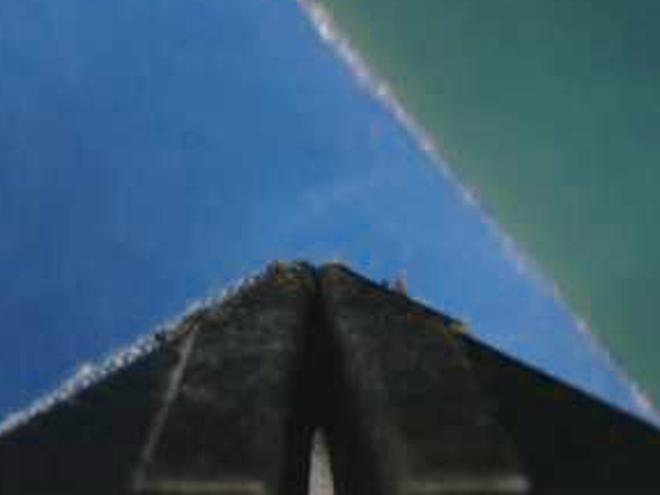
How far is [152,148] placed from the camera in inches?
13.54

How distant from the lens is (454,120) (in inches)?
13.90

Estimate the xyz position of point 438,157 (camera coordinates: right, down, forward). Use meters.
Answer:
(0.025, -0.021, 0.351)

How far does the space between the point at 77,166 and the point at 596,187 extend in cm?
11.7

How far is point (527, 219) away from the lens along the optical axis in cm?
34.8

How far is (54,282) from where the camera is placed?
33.2cm

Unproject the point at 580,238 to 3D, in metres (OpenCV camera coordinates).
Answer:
(0.057, -0.002, 0.343)

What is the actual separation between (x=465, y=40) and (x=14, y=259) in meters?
0.113

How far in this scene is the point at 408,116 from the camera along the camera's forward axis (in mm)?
354

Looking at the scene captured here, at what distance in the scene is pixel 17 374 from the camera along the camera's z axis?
0.326 m

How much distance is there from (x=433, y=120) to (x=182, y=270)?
70 millimetres

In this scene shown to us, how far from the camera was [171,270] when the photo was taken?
33.6 centimetres

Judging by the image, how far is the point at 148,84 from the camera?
348 mm

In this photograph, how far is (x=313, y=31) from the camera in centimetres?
35.7

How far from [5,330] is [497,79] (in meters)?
0.124

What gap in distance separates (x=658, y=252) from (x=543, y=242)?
0.031m

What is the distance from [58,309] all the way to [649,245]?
0.131 meters

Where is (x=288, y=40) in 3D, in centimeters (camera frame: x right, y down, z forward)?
(-1.0, -4.9, 35.6)
